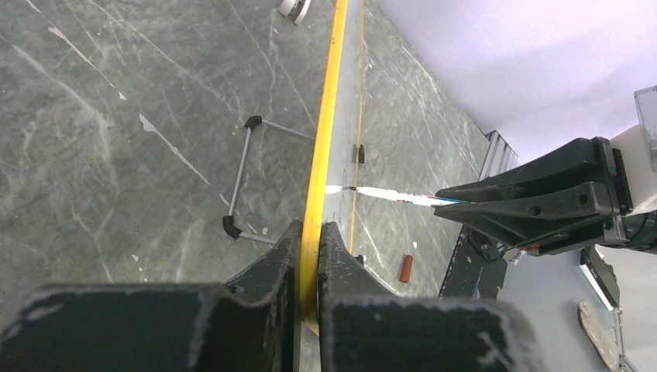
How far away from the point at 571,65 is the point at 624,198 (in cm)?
59.6

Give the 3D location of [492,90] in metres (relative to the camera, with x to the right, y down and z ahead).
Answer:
(0.387, -0.230, 0.778)

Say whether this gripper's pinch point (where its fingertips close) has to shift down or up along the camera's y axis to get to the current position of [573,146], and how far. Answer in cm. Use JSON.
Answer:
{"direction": "up", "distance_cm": 4.8}

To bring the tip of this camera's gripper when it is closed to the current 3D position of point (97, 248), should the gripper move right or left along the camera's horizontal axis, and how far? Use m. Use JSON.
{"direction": "left", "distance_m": 0.185}

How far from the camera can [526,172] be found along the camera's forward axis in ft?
0.877

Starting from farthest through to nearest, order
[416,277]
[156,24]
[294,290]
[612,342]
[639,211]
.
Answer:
[612,342] → [416,277] → [156,24] → [639,211] → [294,290]

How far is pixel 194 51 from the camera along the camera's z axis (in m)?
0.401

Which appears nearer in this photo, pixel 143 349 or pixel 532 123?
pixel 143 349

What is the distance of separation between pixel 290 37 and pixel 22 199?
0.395 metres

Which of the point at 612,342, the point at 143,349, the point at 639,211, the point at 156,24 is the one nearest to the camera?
the point at 143,349

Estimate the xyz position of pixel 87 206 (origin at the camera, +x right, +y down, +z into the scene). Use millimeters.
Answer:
(-203, 15, 280)

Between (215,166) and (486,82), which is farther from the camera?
(486,82)

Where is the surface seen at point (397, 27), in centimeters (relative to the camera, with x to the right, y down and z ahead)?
(15.3, -35.3, 73.1)

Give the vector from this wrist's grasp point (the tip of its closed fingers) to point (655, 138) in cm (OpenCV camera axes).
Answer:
(19.0, -4.5, 3.6)

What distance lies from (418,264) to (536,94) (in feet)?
1.716

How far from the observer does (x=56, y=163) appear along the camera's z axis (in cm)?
27.8

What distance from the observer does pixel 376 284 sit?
7.8cm

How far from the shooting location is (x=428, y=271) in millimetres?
498

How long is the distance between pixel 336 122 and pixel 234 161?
0.255 metres

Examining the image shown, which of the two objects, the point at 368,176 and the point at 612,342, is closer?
the point at 368,176

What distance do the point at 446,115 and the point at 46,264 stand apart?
2.267 ft

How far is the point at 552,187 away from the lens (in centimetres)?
26.3

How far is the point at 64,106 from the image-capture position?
0.297 meters

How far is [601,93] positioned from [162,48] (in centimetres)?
80.9

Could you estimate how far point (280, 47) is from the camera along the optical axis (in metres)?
0.490

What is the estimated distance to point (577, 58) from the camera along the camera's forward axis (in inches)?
26.02

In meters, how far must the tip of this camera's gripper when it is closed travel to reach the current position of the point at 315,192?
0.031
